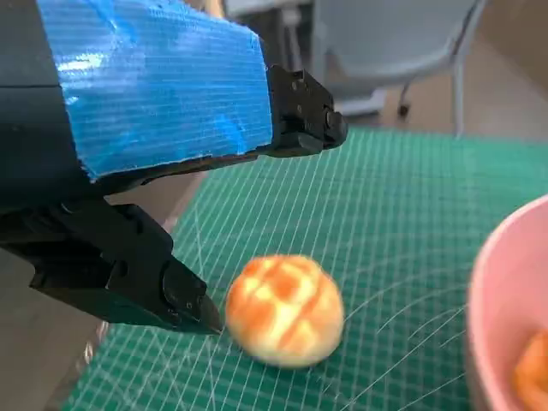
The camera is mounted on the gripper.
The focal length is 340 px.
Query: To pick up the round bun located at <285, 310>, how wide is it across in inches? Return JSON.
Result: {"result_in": 3.0}
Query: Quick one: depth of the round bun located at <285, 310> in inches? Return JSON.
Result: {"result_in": 7.8}
